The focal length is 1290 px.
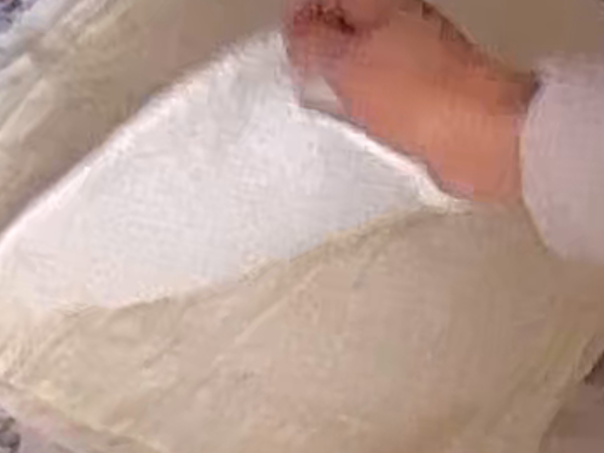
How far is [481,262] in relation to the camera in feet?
2.192

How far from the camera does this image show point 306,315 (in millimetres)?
650

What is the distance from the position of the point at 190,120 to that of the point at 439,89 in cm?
13.7

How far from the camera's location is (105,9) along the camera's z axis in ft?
2.506

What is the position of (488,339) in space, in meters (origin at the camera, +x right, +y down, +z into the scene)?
(0.094, 0.057, 0.641)

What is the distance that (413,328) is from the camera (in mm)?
645

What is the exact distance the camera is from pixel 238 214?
60.0 cm

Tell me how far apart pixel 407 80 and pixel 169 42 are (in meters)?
0.319

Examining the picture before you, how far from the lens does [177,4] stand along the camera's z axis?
2.525ft

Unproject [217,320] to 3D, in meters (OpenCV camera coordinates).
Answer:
(-0.042, 0.047, 0.649)

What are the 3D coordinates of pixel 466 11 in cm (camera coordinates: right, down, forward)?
(10.3, -13.4, 80.7)

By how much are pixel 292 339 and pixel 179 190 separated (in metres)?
0.106

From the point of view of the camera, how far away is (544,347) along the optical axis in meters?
0.638

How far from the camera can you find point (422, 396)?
0.618 m

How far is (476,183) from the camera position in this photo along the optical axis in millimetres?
492
